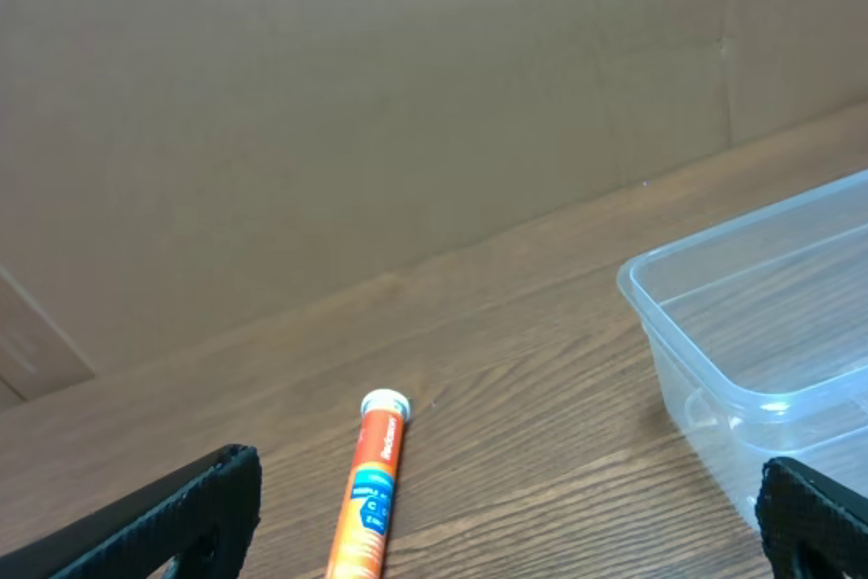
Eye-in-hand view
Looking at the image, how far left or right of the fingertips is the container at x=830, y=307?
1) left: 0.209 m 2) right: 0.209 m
2) right: 0.209 m
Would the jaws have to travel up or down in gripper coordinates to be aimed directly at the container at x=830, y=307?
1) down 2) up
1) down
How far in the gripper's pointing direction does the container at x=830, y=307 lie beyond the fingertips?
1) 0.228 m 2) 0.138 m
1) 0.228 m
